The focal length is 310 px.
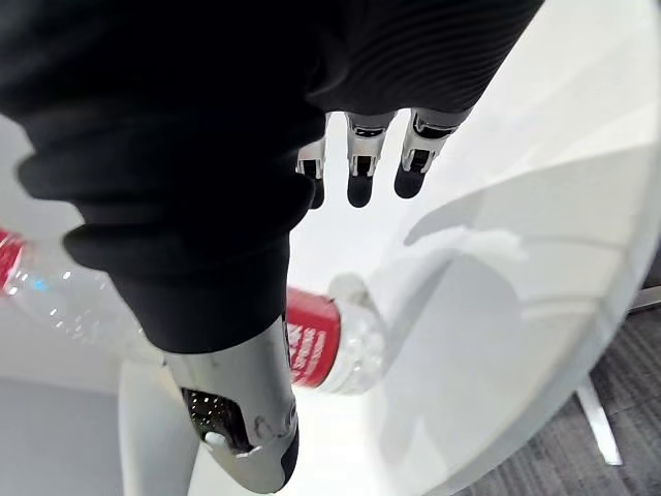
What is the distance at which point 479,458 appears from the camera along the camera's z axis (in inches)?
4.58

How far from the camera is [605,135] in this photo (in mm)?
110

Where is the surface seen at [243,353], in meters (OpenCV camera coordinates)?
(-0.015, 0.018, 0.060)

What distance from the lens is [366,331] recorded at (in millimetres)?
190

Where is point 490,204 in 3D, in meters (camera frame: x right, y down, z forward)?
(0.079, -0.026, 0.145)

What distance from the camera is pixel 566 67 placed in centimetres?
13.0

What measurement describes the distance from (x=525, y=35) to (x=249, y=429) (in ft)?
0.69

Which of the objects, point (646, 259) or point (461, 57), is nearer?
point (461, 57)

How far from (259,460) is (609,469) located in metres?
0.74

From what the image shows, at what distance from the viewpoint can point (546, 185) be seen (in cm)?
12.3

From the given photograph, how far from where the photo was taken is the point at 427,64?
0.203 ft

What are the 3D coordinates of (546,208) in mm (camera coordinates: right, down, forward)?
(87, -20, 120)

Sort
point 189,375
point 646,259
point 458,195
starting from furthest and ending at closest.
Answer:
point 458,195
point 646,259
point 189,375

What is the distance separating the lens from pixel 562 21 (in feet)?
0.45

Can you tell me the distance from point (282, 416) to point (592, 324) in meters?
0.10

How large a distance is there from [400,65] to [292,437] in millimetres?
86

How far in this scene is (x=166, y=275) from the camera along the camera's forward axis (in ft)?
0.17

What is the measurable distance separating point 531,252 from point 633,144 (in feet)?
0.15

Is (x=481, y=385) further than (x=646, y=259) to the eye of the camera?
Yes

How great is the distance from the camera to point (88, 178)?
1.70 inches

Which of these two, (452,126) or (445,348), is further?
(445,348)

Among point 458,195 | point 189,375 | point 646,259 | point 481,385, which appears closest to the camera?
point 189,375

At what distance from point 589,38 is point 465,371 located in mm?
145
